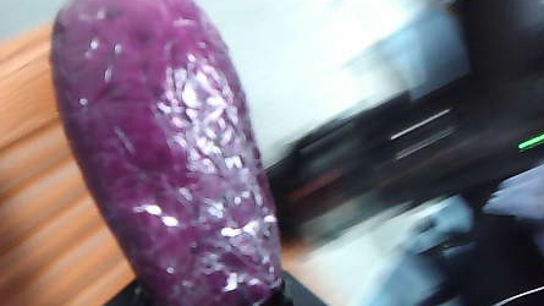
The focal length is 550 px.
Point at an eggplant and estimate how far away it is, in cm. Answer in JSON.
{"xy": [168, 213], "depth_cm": 10.1}
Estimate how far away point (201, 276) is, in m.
0.108
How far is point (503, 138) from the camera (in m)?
0.236
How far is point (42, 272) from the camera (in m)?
0.298
